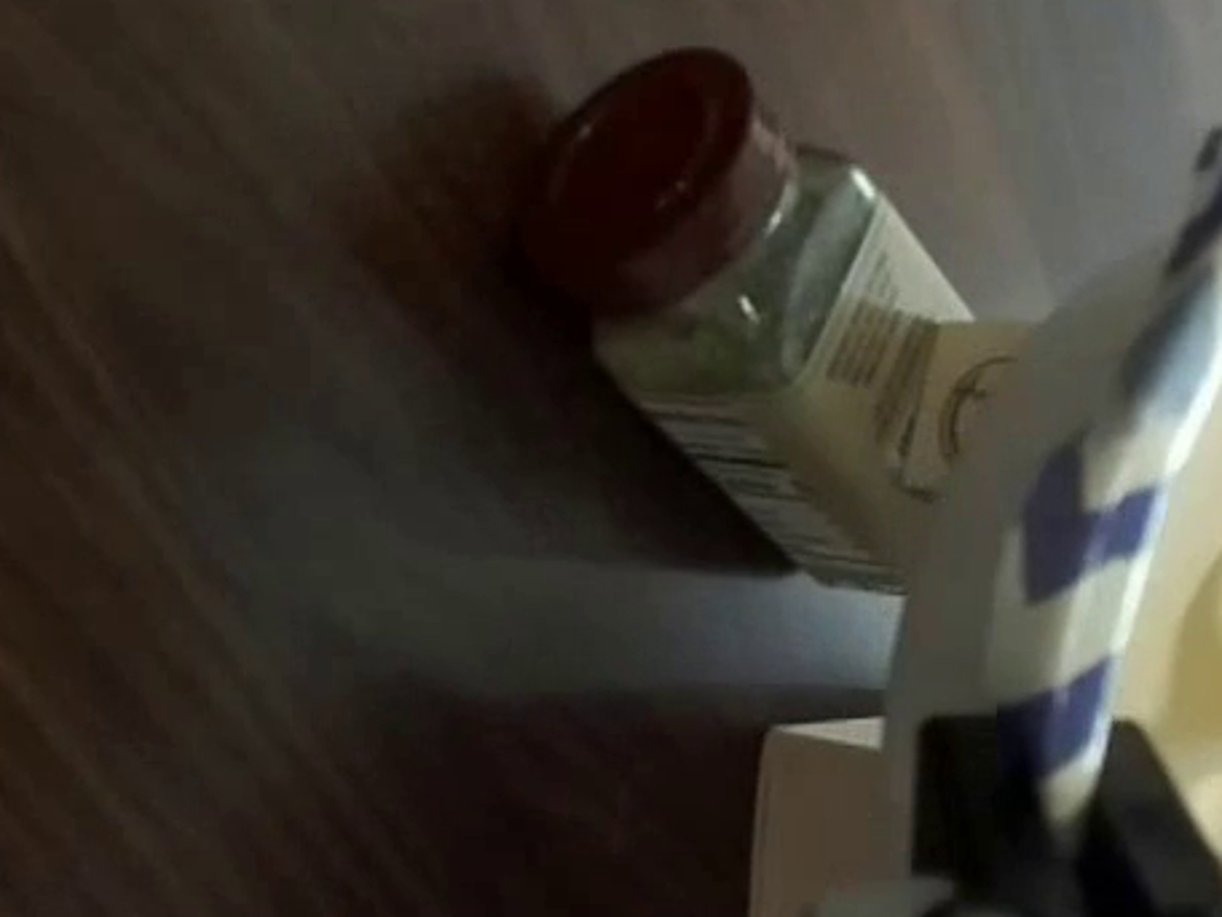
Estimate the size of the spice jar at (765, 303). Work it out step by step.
Physical span ≈ 7.6 cm
Opposite edges: (574, 111), (909, 447)
Span in pixels = √((909 − 574)² + (447 − 111)²) = 474 px
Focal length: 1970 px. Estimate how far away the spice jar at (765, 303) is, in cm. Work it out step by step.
Distance from the camera = focal length × physical span ÷ span in pixels = 1970 × 7.6 ÷ 474 = 31.6 cm
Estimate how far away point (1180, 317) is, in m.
0.15
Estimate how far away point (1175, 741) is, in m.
0.21
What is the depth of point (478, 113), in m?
0.31
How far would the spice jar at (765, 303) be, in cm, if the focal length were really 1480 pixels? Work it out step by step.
Distance from the camera = focal length × physical span ÷ span in pixels = 1480 × 7.6 ÷ 474 = 23.7 cm
